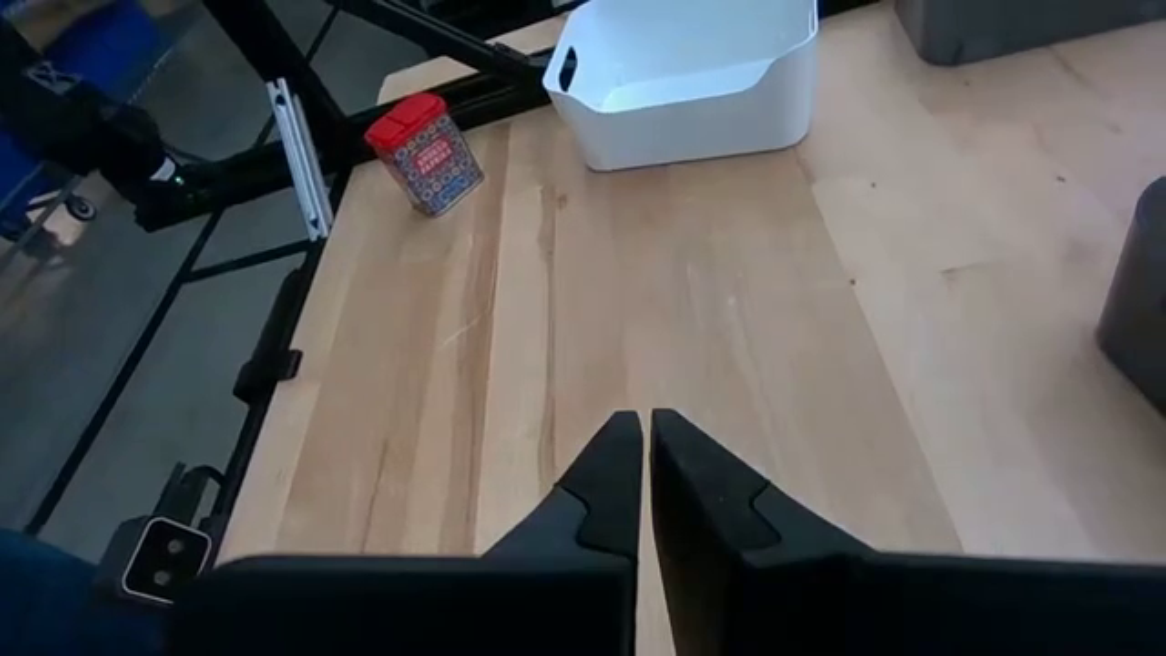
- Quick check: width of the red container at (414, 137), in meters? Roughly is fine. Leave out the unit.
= 0.09
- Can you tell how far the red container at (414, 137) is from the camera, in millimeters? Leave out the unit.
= 479
